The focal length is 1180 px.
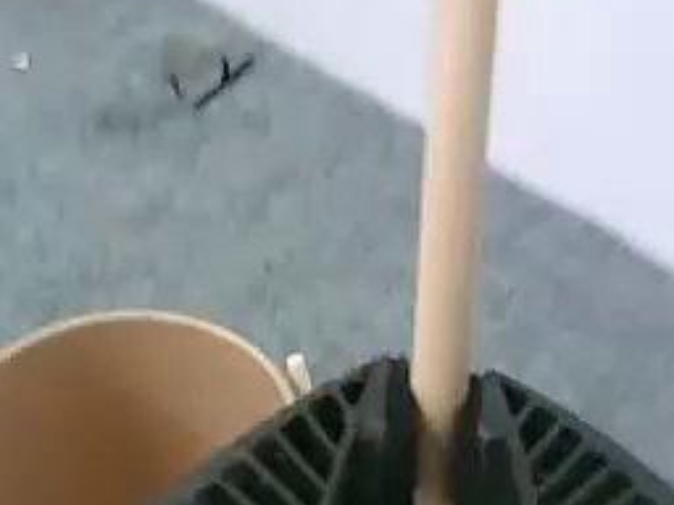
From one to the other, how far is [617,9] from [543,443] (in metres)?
0.413

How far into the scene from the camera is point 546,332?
50.5cm

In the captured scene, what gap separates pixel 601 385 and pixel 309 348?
0.400 ft

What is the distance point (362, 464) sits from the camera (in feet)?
0.384

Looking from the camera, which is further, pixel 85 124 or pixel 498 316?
pixel 85 124

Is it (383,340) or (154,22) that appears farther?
(154,22)

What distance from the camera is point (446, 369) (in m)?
0.125

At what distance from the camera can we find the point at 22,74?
2.115ft

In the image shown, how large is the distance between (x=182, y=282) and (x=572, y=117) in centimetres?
19.1

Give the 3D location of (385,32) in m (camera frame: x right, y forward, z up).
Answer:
(0.024, 0.614, 0.114)

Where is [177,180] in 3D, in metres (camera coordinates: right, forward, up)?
(-0.074, 0.580, 0.035)

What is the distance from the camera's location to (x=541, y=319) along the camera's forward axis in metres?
0.510

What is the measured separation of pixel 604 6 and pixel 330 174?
0.518 feet

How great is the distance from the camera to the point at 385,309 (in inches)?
20.22

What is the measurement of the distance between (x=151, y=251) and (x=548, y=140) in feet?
0.626

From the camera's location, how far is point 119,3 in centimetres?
68.8

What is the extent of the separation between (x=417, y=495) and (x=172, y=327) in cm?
18.2

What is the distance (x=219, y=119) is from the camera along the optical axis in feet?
2.002

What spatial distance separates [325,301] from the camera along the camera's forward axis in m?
0.520

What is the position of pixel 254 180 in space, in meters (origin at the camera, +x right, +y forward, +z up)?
(-0.039, 0.577, 0.035)

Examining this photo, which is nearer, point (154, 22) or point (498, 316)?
point (498, 316)
